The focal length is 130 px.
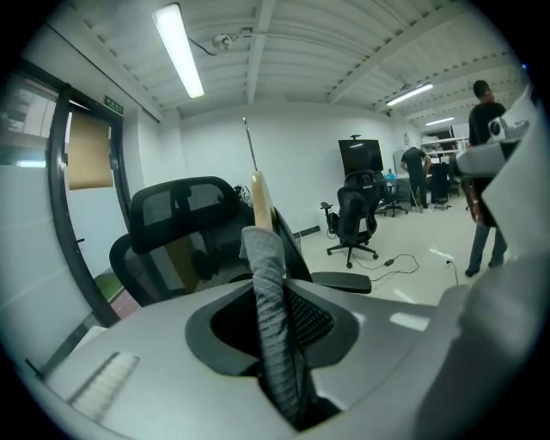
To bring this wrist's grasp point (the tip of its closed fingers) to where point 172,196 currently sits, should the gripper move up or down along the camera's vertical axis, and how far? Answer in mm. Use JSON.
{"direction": "up", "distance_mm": 117}

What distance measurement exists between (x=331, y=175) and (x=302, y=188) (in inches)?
27.51

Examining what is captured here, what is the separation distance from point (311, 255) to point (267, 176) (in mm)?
1471

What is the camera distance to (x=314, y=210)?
2473 millimetres

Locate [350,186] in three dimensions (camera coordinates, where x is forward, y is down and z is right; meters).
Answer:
(1.045, -0.279, 0.709)

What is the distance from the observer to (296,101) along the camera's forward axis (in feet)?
6.66

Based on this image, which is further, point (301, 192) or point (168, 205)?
point (301, 192)

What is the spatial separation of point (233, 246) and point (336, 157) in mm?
2782

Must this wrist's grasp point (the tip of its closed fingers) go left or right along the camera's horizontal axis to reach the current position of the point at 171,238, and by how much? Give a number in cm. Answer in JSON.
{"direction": "left", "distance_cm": 28.8}

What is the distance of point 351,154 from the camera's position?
6.726 ft

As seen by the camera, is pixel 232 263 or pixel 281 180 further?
pixel 281 180

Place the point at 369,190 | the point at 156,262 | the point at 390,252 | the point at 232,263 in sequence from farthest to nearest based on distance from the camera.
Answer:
the point at 390,252
the point at 369,190
the point at 232,263
the point at 156,262

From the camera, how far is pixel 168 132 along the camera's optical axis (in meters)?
1.55

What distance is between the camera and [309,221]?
2.49m

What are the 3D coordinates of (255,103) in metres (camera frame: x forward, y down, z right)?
(1.905, -2.088, -0.281)

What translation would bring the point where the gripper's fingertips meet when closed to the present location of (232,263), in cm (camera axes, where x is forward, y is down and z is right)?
(32.2, 10.6, -14.4)

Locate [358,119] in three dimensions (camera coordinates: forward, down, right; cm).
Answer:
(234.3, -238.3, 212.3)

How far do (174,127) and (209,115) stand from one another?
63.6 cm

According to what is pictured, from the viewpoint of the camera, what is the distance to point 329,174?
2408 mm

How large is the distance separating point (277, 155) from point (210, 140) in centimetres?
117.9

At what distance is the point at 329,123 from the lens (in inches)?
87.71

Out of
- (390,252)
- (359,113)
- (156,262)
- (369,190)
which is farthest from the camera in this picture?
(359,113)

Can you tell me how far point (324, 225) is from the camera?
2.43 metres

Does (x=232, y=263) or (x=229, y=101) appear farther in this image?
(x=229, y=101)

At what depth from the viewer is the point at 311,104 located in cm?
209.4

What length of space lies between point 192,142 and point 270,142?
1331 millimetres

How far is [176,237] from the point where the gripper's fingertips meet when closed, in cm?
35.2
